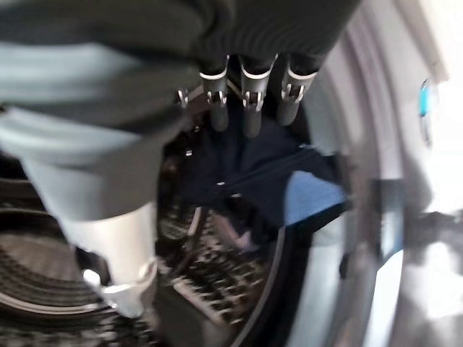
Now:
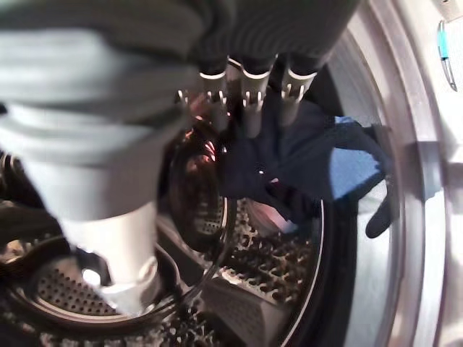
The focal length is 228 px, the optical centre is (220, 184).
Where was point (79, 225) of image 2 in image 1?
on the gripper
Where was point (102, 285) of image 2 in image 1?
on the gripper
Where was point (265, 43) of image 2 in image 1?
on the gripper
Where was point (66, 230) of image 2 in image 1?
on the gripper
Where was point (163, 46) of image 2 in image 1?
on the gripper
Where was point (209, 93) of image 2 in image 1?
on the gripper
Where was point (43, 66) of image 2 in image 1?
on the gripper
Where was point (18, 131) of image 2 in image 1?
on the gripper
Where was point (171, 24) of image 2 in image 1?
on the gripper
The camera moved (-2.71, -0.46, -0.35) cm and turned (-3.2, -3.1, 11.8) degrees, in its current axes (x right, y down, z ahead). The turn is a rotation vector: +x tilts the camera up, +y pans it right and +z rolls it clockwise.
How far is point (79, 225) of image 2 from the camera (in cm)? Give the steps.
In image 1: it moves with the camera, so can't triangulate
Estimated depth ≈ 6.8 cm
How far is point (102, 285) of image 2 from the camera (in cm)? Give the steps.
In image 1: it moves with the camera, so can't triangulate
Estimated depth ≈ 9.6 cm
